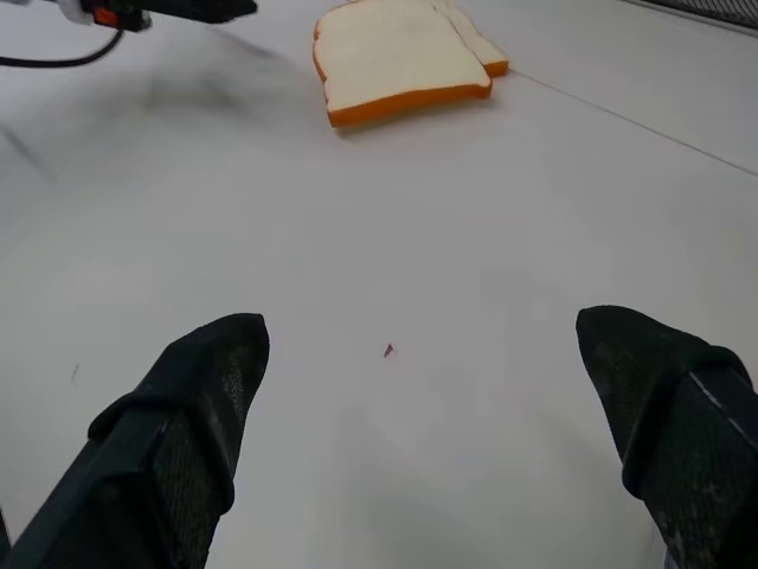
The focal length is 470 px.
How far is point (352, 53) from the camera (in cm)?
34.1
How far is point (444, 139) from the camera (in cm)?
29.8
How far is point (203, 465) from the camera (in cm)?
7.0
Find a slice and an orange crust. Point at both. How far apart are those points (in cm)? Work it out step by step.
Slice: pixel (387, 56), depth ≈ 33.7 cm
Orange crust: pixel (377, 109), depth ≈ 30.9 cm
Offset across the image ≈ 5.0 cm
Depth offset = 33.7 - 30.9 = 2.8 cm
Total distance = √(offset across the image² + depth offset²) = √(5.0² + 2.8²) = 5.7 cm
